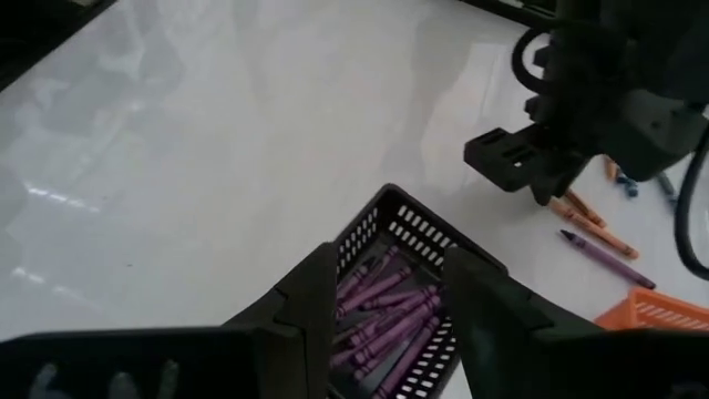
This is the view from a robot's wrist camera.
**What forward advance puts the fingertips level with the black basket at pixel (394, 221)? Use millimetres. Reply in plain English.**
Moving straight along its axis, the tool tip reaches the level of the black basket at pixel (394, 221) after 182mm.

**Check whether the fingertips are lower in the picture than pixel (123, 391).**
No.

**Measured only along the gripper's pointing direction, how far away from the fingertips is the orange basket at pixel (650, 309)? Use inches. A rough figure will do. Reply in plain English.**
For the fingertips to be even with the orange basket at pixel (650, 309), the arm must advance 5in.

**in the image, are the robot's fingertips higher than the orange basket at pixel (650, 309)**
Yes.

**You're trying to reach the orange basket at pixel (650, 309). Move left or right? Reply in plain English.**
To bring the tool in line with the orange basket at pixel (650, 309), nudge it right.

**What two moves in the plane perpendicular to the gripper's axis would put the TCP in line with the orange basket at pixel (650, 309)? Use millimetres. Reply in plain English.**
To line the gripper up with the orange basket at pixel (650, 309) in its own frame, it should move 217mm to the right and 119mm down.

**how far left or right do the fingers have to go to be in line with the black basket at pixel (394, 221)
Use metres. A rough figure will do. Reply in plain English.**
To line the gripper up with the black basket at pixel (394, 221), it needs to move 0.02m to the right.

